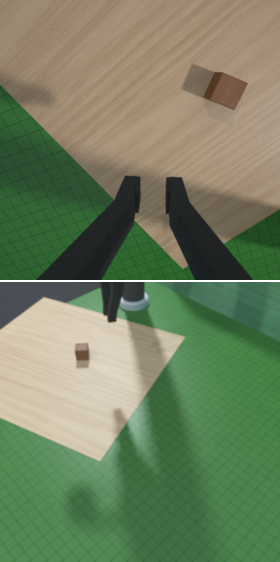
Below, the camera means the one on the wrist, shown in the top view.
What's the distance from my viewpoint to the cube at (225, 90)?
0.223 meters
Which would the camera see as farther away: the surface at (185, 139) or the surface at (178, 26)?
the surface at (185, 139)
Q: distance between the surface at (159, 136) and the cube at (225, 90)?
0.096 meters
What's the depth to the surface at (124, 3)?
0.234 meters
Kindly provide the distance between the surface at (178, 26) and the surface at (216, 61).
0.057 meters
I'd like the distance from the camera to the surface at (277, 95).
0.250 meters
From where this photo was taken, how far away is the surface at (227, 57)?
0.241 meters
